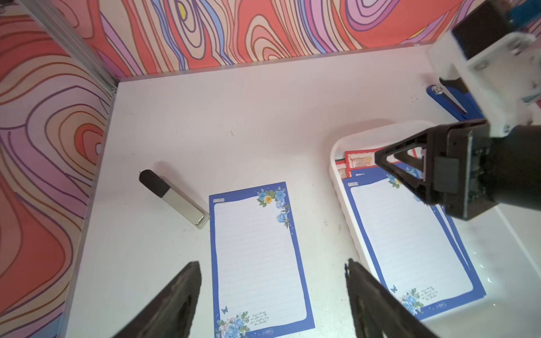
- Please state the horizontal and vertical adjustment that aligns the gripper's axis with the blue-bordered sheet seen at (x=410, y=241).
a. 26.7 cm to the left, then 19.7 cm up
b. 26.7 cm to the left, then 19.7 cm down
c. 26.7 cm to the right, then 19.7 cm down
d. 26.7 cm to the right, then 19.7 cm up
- c.
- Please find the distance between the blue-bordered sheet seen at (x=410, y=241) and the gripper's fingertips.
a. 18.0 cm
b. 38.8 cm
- b.
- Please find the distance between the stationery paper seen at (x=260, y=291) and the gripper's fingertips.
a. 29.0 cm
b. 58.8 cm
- a.
